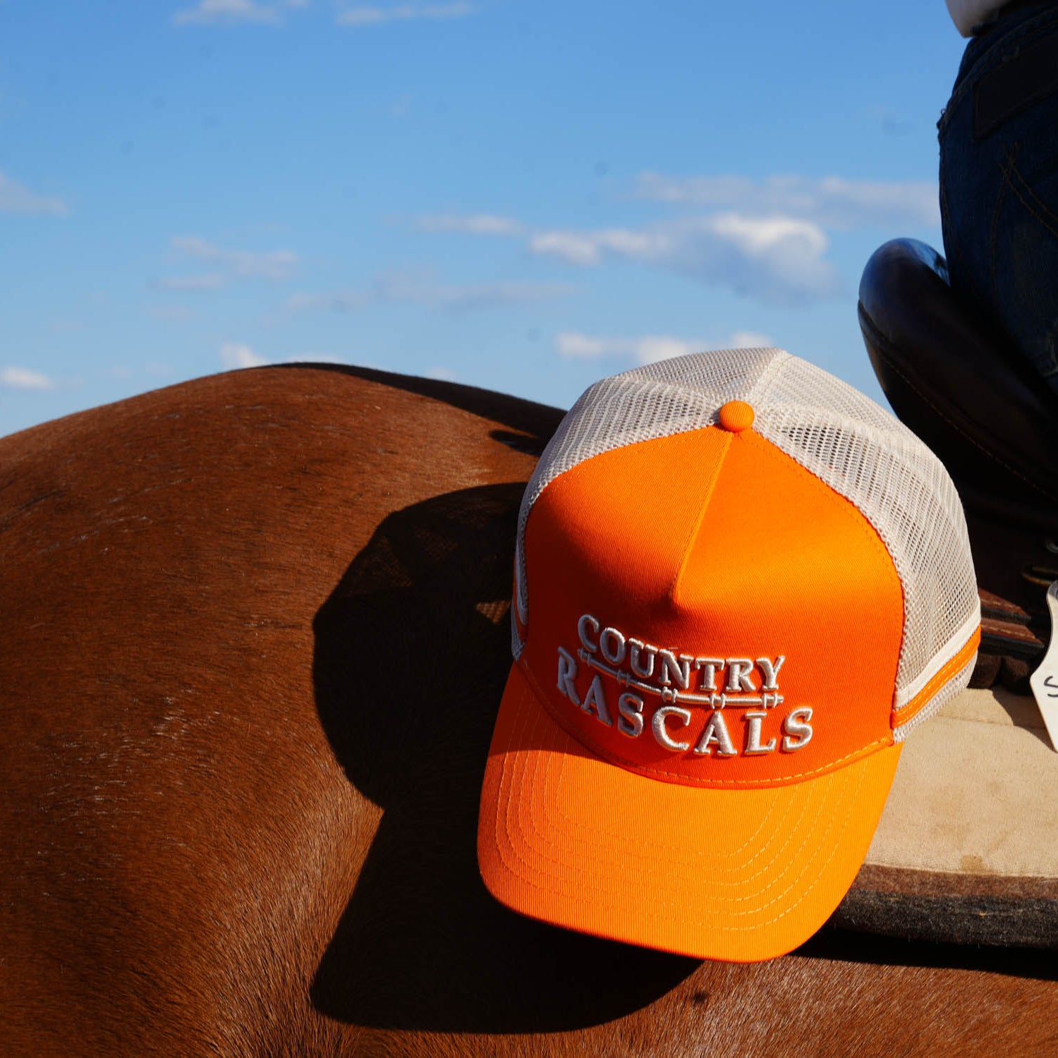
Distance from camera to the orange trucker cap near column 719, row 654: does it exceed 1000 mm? No.
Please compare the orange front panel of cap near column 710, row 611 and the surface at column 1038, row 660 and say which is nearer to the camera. The orange front panel of cap near column 710, row 611 sits closer.
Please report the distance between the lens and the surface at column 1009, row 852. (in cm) I'd estimate 70.8 cm.
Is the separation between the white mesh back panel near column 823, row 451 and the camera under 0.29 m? No.
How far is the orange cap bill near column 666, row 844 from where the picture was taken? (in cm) Roughly 63.7 cm.
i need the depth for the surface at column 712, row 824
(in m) I'd estimate 0.643 m.
